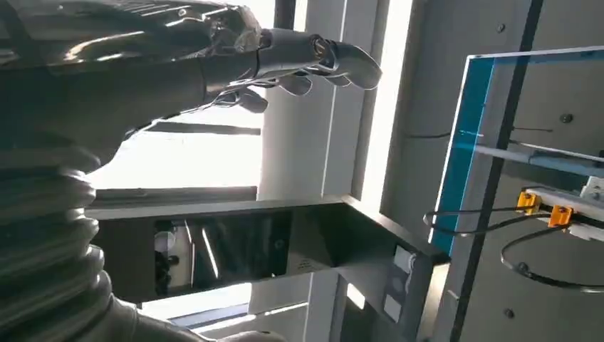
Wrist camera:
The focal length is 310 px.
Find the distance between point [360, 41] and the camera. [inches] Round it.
Roughly 89 in.

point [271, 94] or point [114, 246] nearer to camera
Point [114, 246] is in front.

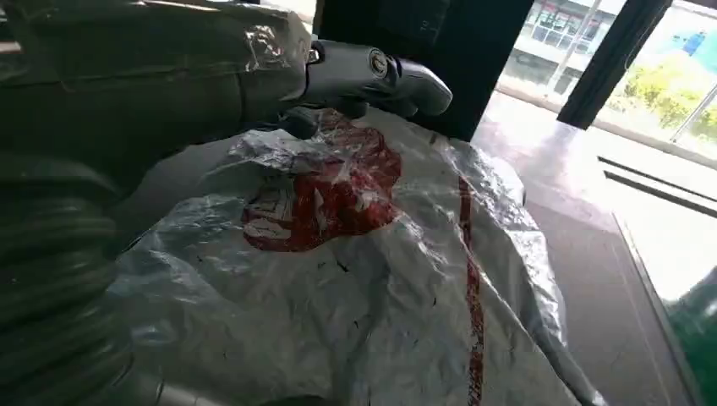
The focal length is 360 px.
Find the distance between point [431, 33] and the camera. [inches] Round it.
Roughly 10 in.

